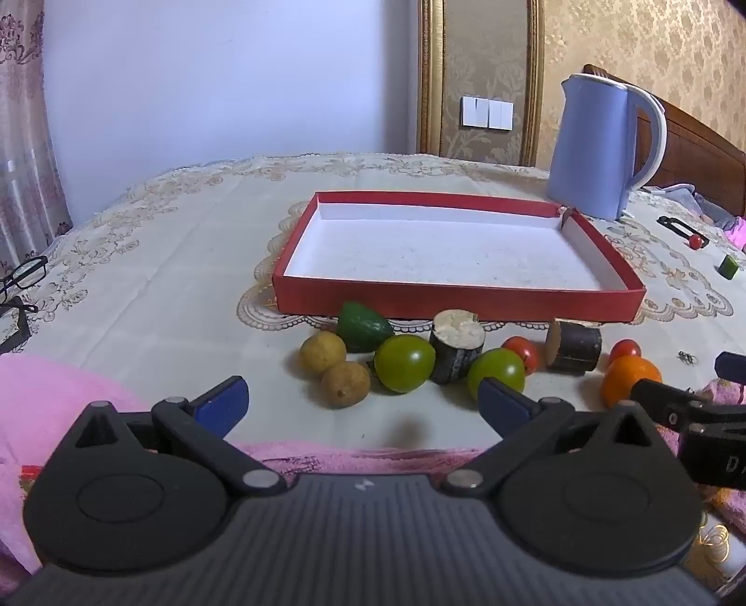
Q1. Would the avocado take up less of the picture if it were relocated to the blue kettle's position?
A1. yes

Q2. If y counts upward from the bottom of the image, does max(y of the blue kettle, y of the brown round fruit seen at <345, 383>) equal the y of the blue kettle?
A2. yes

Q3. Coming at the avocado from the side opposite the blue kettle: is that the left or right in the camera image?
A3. left

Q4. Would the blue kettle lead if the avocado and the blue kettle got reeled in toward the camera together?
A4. no

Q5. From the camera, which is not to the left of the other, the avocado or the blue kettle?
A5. the blue kettle

